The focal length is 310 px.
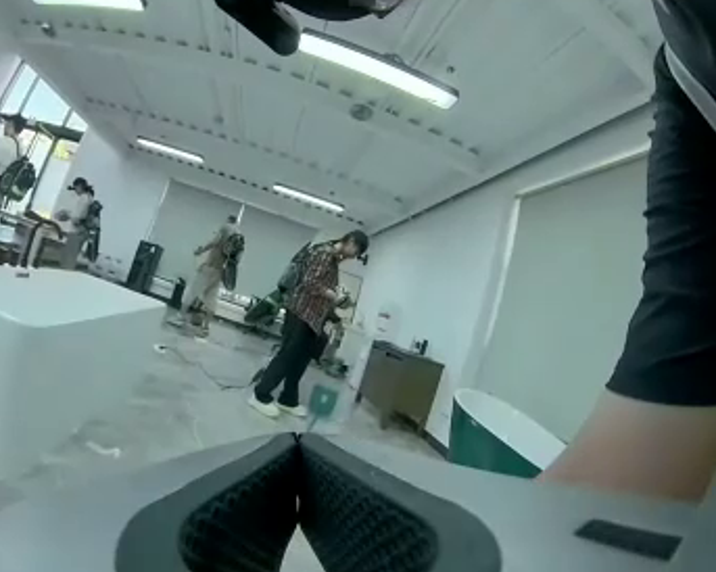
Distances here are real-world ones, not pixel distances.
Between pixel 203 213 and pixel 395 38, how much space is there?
4.04 meters

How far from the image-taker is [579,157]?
2.37 metres

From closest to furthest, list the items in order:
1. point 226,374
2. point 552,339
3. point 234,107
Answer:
point 552,339
point 226,374
point 234,107

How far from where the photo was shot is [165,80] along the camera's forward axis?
2929mm

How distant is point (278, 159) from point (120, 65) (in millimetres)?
2575

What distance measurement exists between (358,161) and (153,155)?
3.50m

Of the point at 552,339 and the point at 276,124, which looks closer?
the point at 552,339

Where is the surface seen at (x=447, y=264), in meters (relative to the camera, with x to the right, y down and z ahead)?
(1.052, -0.254, 3.726)

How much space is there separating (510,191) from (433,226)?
1.32 meters

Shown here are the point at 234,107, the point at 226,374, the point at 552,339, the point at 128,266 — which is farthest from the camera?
the point at 128,266

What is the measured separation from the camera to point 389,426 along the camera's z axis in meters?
3.07

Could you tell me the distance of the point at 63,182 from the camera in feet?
13.06

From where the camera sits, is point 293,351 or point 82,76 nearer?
point 293,351

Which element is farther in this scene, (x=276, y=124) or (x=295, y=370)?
(x=276, y=124)

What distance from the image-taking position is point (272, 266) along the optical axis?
205.11 inches

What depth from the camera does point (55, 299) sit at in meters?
0.95

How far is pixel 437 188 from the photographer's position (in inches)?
164.84

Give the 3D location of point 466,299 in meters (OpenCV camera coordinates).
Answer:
(1.100, 0.136, 3.211)

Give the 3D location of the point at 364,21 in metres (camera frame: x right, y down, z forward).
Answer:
(0.119, -1.891, 1.911)

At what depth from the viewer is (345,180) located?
15.817 feet

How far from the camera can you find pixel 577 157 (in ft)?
7.84

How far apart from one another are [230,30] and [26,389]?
2943mm

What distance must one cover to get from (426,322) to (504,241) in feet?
4.12
